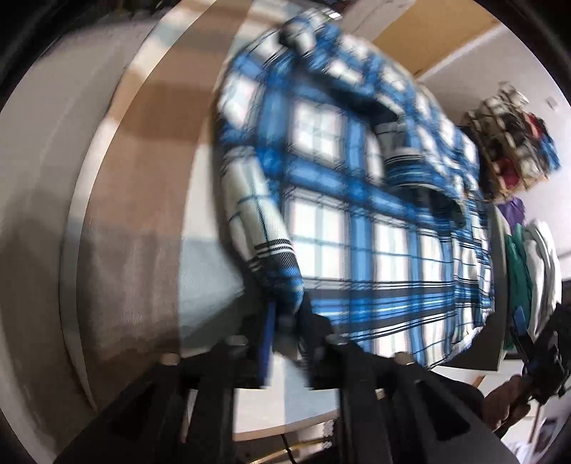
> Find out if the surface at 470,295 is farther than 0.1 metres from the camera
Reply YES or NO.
YES.
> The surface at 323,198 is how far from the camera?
Approx. 0.165 metres.
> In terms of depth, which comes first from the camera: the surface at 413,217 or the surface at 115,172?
The surface at 115,172.
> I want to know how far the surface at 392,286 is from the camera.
Approx. 0.180 metres.
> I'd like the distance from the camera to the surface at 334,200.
Approx. 0.169 metres.
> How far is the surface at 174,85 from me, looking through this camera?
Approx. 0.130 metres.
